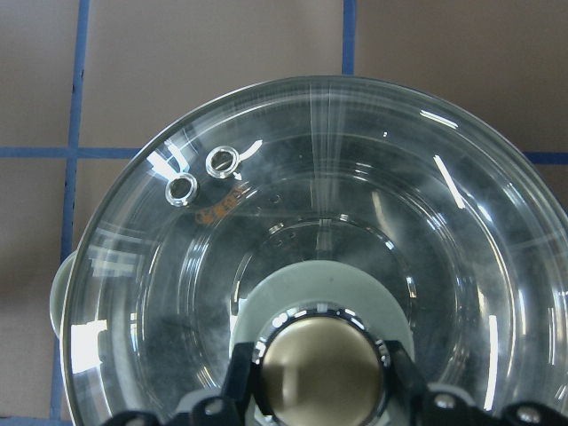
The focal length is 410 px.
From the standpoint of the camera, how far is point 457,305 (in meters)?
0.236

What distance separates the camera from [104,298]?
0.208m

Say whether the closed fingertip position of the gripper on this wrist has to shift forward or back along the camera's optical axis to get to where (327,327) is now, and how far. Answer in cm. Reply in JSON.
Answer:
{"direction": "back", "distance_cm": 2.1}

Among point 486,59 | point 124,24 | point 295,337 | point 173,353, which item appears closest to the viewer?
point 295,337

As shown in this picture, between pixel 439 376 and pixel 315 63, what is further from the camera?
pixel 315 63

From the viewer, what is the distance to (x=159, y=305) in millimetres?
233

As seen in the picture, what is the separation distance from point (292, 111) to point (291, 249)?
0.093 metres

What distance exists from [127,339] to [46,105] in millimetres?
268

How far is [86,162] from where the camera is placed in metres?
0.367

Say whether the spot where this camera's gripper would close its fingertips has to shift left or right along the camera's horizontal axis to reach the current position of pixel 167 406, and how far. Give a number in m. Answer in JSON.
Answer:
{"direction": "left", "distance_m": 0.076}

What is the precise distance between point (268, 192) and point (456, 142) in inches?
4.25

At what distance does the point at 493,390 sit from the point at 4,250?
15.68 inches

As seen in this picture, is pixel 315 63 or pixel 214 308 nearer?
pixel 214 308

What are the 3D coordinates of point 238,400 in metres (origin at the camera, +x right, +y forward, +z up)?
(-0.015, 0.117, -0.054)

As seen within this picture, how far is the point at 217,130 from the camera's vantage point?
0.216 metres

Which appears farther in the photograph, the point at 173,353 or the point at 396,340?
the point at 173,353

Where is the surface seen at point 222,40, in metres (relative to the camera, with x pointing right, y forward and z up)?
(-0.060, 0.365, 0.151)

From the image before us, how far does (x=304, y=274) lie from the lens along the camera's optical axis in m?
0.168

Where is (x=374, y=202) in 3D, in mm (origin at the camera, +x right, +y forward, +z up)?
(51, 246, 4)

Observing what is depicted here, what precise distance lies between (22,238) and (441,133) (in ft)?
1.183

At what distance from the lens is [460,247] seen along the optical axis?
231mm

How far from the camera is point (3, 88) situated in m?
0.380

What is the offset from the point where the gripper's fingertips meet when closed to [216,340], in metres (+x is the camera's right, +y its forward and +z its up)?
(-0.054, 0.085, -0.017)

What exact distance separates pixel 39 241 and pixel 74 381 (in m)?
0.219

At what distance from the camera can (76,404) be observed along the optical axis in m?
0.187

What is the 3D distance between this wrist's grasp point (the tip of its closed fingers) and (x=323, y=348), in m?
0.027

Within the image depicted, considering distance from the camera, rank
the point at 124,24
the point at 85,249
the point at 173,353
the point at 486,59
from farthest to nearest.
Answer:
the point at 124,24
the point at 486,59
the point at 173,353
the point at 85,249
